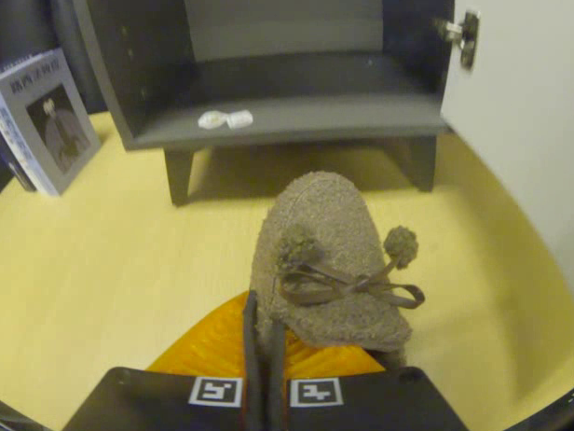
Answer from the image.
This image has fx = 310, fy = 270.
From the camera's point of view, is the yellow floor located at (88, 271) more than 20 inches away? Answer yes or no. No.
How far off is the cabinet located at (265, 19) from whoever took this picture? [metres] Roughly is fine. 0.41 metres.
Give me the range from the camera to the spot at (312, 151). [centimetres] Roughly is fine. 44 centimetres.
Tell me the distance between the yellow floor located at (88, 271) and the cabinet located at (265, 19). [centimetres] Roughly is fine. 52 centimetres.
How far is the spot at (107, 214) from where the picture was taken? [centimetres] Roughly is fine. 38 centimetres.
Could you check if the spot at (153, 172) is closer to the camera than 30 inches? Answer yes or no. Yes.
